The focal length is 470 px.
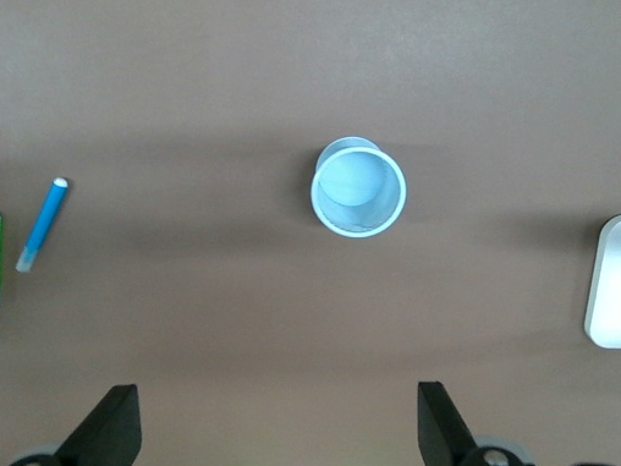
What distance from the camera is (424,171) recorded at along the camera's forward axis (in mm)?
543

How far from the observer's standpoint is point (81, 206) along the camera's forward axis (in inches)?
22.40

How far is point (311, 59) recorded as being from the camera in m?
0.510

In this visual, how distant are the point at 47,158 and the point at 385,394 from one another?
1.694ft

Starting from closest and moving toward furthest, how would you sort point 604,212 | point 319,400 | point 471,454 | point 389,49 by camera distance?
point 471,454 < point 389,49 < point 604,212 < point 319,400

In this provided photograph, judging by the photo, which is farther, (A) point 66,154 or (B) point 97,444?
(A) point 66,154

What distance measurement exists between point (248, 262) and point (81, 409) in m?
0.327

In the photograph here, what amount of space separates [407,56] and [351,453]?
52.3 cm

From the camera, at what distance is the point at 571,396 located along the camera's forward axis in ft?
2.047

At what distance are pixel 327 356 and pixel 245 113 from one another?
1.059 ft

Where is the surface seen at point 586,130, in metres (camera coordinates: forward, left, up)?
(0.522, -0.308, 0.115)

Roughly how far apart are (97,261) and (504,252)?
50.0cm

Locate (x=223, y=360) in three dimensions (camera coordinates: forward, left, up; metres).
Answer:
(0.626, 0.115, -0.167)

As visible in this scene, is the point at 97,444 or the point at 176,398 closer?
the point at 97,444

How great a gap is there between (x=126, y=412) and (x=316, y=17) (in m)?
0.459

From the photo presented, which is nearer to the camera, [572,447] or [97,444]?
[97,444]

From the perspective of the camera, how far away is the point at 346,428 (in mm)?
651

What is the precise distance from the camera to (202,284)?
59.4 cm

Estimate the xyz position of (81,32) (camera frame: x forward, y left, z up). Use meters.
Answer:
(0.509, 0.252, 0.220)

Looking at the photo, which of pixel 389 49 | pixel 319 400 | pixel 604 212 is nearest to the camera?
pixel 389 49

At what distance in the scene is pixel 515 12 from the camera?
1.605 feet

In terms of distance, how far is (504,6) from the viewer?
487 mm

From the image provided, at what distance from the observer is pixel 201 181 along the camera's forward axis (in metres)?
0.555
